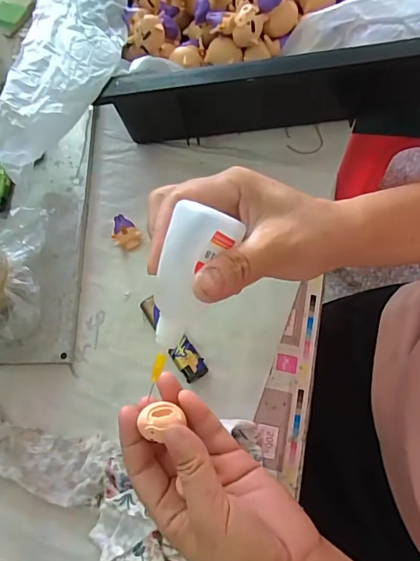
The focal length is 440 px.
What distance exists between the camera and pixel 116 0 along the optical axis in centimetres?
38.6

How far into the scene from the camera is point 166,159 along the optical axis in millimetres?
432

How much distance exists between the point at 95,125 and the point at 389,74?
282 mm

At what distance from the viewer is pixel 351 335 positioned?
45.8 cm

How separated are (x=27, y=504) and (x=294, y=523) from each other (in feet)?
0.669

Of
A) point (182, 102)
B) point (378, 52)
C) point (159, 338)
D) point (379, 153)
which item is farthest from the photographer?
point (379, 153)

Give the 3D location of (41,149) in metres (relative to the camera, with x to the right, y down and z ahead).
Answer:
(-0.139, -0.106, 0.351)

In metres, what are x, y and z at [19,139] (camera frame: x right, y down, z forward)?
(-0.150, -0.109, 0.337)

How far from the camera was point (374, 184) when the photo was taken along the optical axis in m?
0.827

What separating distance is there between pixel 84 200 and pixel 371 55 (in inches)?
10.63

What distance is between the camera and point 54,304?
380 millimetres

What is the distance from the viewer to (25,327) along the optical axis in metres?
0.372

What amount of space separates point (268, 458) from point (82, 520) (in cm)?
14.8

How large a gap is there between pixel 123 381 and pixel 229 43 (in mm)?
293

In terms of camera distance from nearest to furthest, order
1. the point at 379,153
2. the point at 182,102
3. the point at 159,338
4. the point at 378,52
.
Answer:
the point at 159,338 < the point at 378,52 < the point at 182,102 < the point at 379,153

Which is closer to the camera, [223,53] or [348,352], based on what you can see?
[223,53]

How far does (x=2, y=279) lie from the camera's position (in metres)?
0.357

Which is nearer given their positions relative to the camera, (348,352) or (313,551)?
(313,551)

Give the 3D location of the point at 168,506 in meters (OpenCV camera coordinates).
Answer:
(-0.027, 0.143, 0.271)

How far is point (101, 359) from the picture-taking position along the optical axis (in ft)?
1.213

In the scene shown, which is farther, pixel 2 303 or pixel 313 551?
pixel 2 303

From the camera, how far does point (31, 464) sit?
1.088 ft

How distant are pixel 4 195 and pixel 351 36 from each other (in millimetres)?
334
